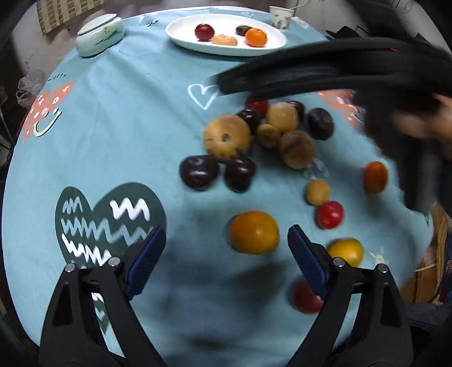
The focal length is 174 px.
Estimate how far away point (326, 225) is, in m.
0.146
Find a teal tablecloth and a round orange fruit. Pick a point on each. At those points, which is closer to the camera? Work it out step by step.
Teal tablecloth: at (127, 127), depth ~ 17.4 cm
Round orange fruit: at (254, 231), depth ~ 12.6 cm
Depths: 12.6 < 17.4
Closer: round orange fruit
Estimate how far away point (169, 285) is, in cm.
12.2
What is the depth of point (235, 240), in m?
0.131
